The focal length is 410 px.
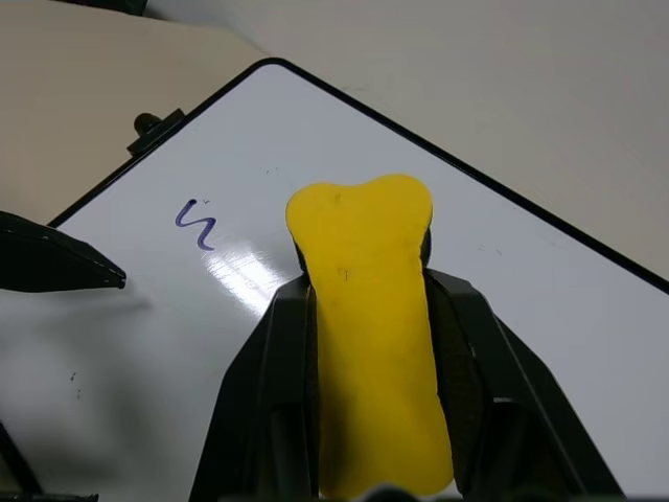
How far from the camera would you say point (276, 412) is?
6.1cm

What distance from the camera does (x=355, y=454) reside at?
0.08 meters

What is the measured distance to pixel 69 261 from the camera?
0.13m

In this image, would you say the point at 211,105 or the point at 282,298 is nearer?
the point at 282,298

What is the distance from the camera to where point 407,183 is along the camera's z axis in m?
0.10

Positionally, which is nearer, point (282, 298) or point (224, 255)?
point (282, 298)

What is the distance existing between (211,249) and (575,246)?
0.398 ft

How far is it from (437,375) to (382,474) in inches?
0.87

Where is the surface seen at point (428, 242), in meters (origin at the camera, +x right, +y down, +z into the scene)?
(0.025, -0.002, 0.105)

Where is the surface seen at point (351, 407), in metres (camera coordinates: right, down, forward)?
(0.005, 0.032, 0.083)

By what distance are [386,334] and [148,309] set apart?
3.59 inches

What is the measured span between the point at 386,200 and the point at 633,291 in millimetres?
82

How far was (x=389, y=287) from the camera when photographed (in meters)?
0.09

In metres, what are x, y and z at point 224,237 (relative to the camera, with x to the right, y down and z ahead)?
(-0.038, -0.005, 0.149)

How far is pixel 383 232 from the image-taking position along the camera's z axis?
0.10m

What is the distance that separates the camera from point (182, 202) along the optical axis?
15.6 cm

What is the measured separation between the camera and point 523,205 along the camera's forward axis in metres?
0.14

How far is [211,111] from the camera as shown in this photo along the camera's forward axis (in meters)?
0.17

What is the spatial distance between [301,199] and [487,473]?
0.230 feet

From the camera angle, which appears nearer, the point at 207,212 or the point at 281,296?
the point at 281,296
